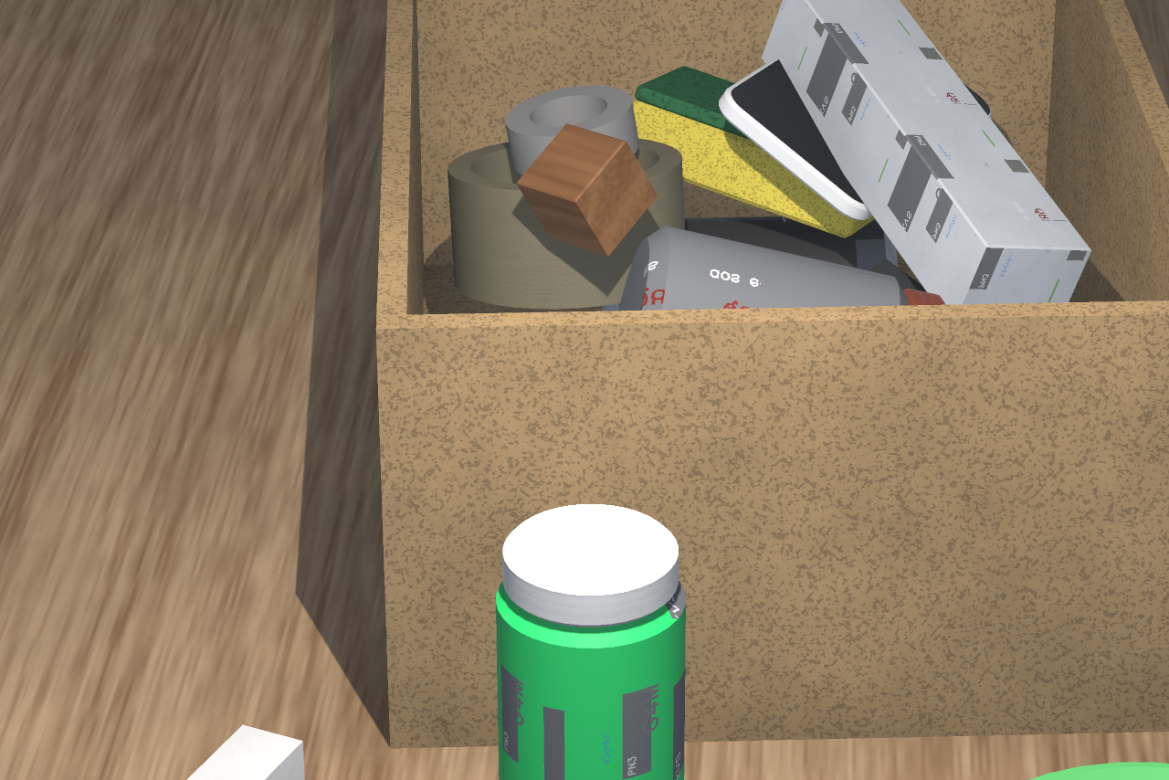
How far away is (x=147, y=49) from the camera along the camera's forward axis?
1.95m

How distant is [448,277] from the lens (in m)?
1.71

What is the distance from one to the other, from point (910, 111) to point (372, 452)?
26.6cm

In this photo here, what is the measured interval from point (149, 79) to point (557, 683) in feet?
2.54

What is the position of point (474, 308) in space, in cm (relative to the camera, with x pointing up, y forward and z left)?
(3.6, 168.3, 4.9)

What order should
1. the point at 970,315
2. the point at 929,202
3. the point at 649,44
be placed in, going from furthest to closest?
the point at 649,44 → the point at 929,202 → the point at 970,315

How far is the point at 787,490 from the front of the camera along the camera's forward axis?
1.33 m

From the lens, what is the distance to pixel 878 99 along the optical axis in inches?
58.84

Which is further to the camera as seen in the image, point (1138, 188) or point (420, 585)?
point (1138, 188)

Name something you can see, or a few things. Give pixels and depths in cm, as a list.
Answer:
- jar [591, 648]: 120.6 cm
- box [925, 155]: 146.7 cm

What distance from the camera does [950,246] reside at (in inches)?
56.98

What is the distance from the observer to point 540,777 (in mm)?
1235

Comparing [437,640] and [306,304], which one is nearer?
[437,640]

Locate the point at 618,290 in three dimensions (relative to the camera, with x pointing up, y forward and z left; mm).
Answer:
(39, 1508, -14)

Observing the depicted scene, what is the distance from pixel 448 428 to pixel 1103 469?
229 mm

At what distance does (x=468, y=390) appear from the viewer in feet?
4.30

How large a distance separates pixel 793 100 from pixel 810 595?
0.27m

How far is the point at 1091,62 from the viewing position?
1.57 metres
